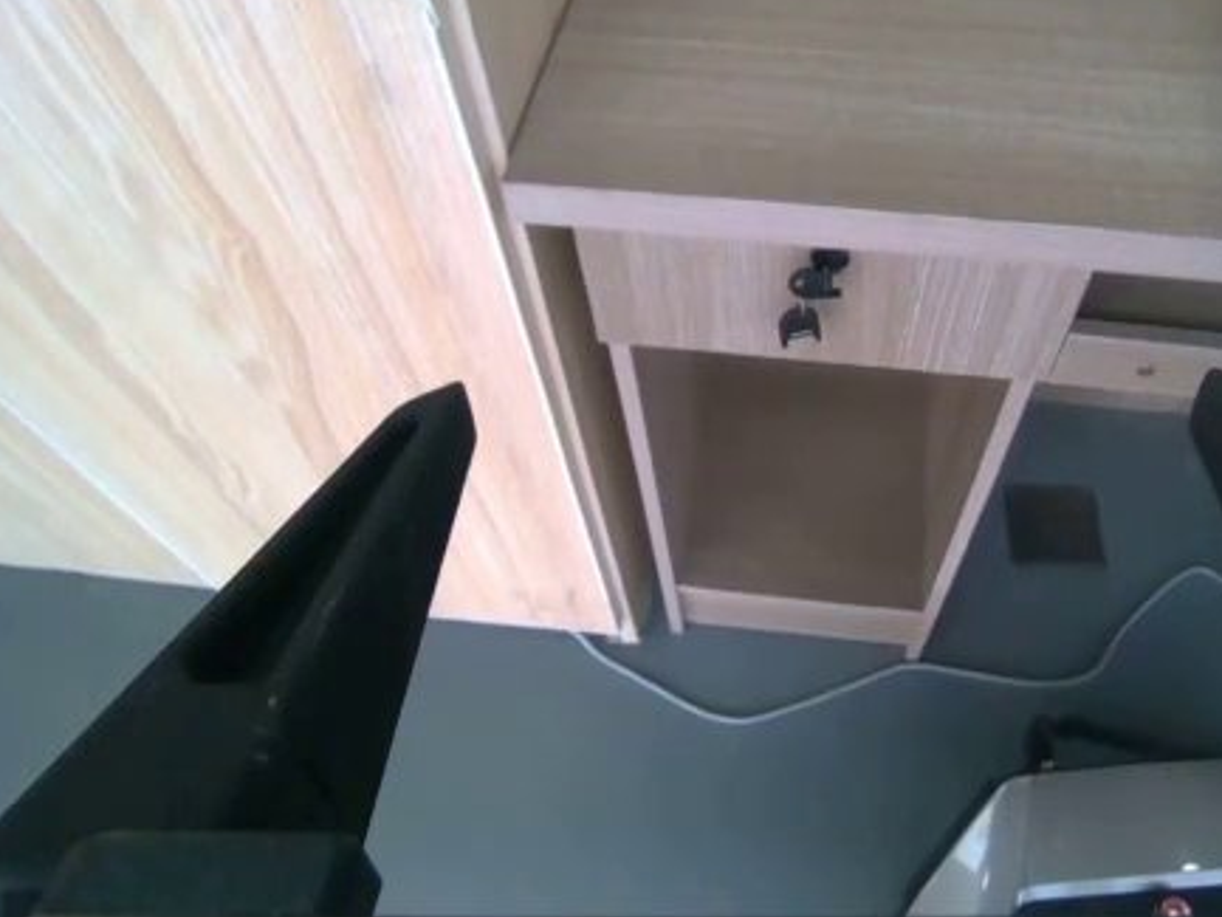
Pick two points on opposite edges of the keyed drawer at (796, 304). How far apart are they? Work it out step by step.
Actual span ≈ 28.1 cm
Endpoints: (589, 289), (1059, 324)
Span in pixels = √((1059 − 589)² + (324 − 289)²) = 471 px
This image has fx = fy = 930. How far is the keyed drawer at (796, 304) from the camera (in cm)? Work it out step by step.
Depth = focal length × actual span / span in pixels = 930 × 28.1 / 471 = 55.5 cm
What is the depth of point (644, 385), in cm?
70.4
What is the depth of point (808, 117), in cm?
51.1
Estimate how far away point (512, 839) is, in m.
0.976
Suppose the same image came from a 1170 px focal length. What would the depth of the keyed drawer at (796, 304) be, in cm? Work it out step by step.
Depth = focal length × actual span / span in pixels = 1170 × 28.1 / 471 = 69.8 cm
